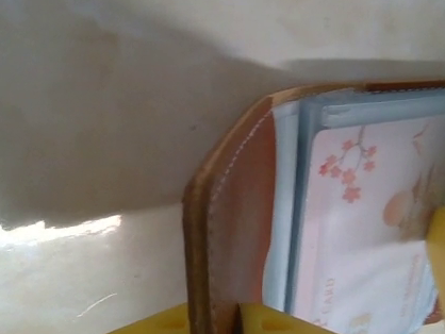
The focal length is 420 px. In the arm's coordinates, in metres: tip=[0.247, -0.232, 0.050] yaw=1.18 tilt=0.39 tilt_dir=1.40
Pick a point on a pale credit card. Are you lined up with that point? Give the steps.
Pale credit card: at (366, 215)
Spot straight below the gripper: (177, 240)
Gap right in the picture ≈ 0.054 m
Gap up in the picture ≈ 0.007 m
Picture right, in the arm's axes = (cos(yaw), sin(yaw)) = (cos(1.18), sin(1.18)) = (0.381, 0.925)
Picture up, in the arm's axes = (-sin(yaw), cos(yaw)) = (-0.925, 0.381)
Move = gap right × picture right + gap up × picture up = 0.054 × (0.381, 0.925) + 0.007 × (-0.925, 0.381) = (0.014, 0.053) m
Goal = tip + move = (0.247, -0.232) + (0.014, 0.053) = (0.261, -0.179) m
Length of the move = √(0.014² + 0.053²) = 0.055 m
Lined up (within 0.02 m)? 0.055 ≥ 0.02, so no
